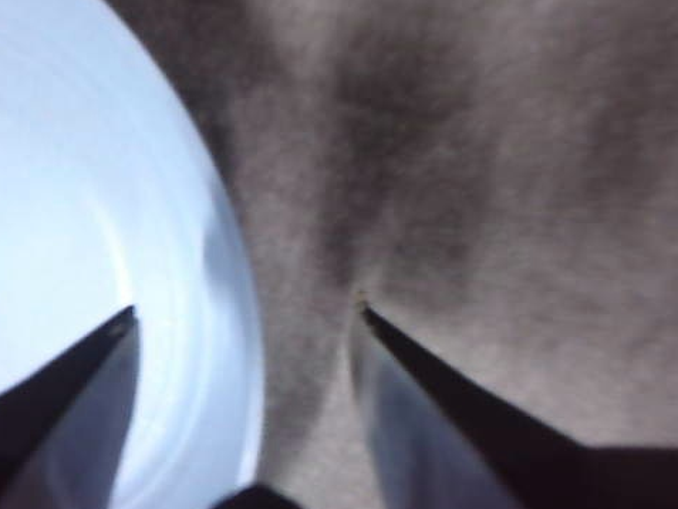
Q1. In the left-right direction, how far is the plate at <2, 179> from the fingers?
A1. Best guess: 2.5 inches left.

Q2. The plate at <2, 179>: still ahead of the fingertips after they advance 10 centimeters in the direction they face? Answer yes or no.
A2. No.

